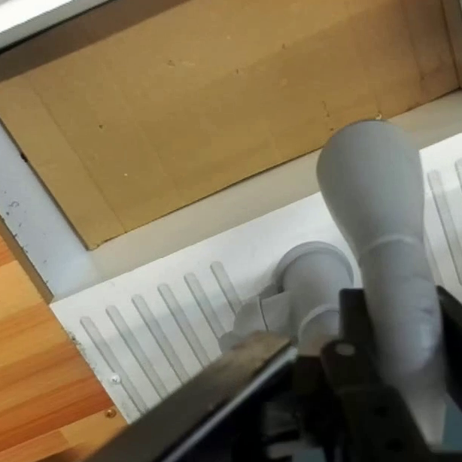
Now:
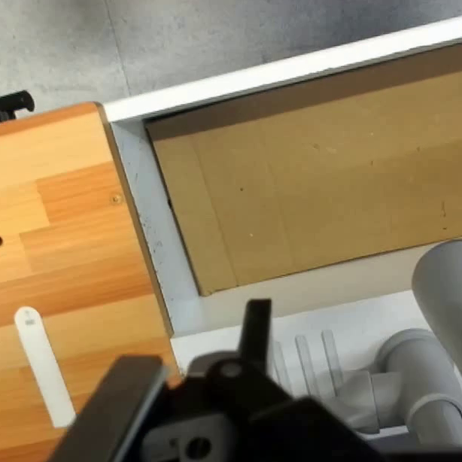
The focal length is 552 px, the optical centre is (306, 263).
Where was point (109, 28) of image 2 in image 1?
out of view
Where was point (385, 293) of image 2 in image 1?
[269, 212]
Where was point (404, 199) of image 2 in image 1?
[281, 106]
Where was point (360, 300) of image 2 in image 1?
[243, 224]
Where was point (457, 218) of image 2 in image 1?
[342, 116]
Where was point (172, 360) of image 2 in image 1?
[58, 324]
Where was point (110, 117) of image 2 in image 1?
out of view
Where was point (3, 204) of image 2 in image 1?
out of view
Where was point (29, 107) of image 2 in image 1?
out of view
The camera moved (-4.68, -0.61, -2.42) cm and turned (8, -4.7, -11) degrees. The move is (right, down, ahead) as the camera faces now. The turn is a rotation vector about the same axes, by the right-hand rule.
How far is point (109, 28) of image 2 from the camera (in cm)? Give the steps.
Match in image 1: out of view, so can't triangulate
Depth by eye ≈ 87.0 cm
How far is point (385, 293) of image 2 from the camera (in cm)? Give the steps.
Match in image 1: (269, 212)
Lens distortion: small
Corrected for the turn = (269, 212) rotated by (-8, 4.7, 11) degrees = (317, 287)
Shift in x = 317 − 385 = -68 px
Pixels from centre = 317 − 306 = 11 px
Depth = (focal length × move right − pixels from centre × move ahead) ÷ shift = (552 × (-4.68) − 11 × (-2.42)) ÷ (-68) = (-2583.36 − (-26.62)) ÷ (-68) = -2556.74 ÷ (-68) = 37.6 cm
